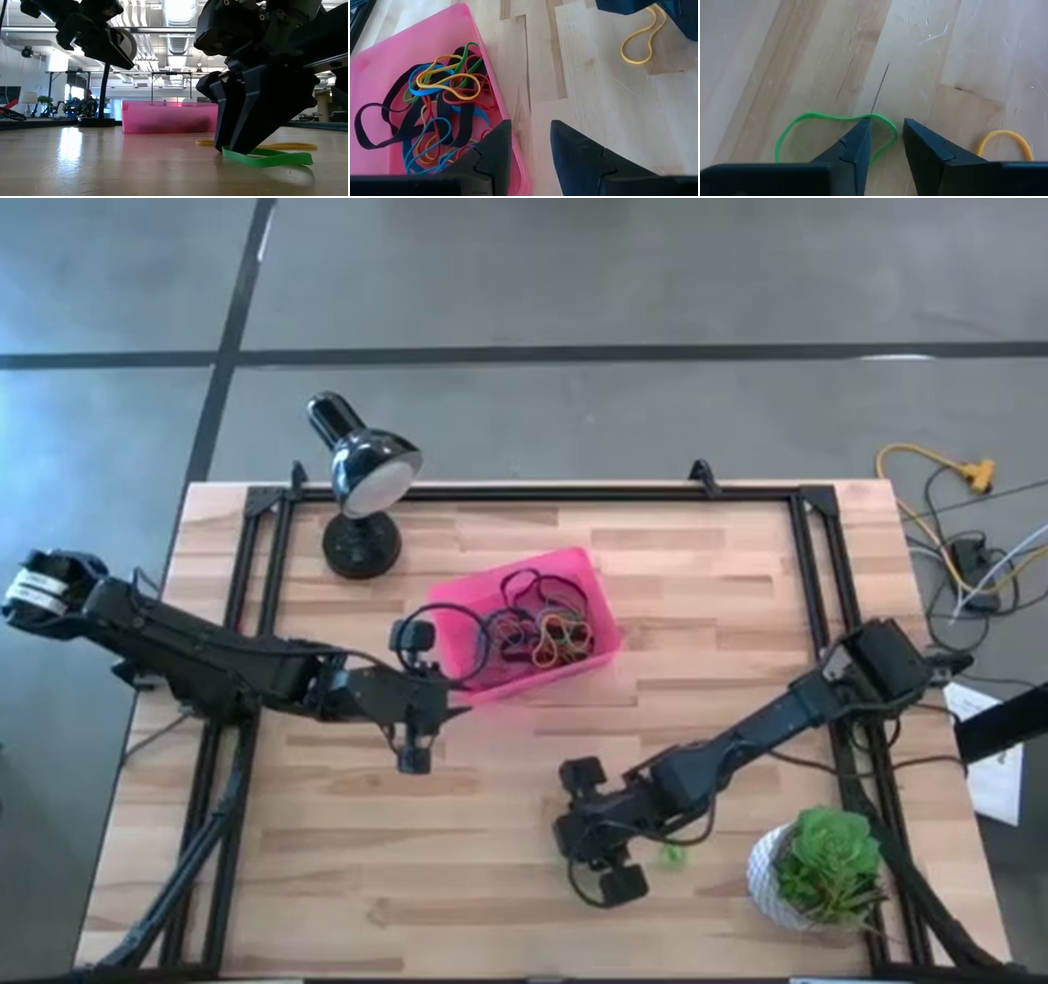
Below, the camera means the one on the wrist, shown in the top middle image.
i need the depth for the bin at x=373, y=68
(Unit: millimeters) 314
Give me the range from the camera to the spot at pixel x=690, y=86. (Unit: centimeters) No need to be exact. 23
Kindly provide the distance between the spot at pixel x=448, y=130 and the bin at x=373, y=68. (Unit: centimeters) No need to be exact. 17
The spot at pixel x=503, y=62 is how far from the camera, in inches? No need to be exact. 12
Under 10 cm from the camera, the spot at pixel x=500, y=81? nope
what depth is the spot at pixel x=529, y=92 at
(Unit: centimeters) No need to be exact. 27
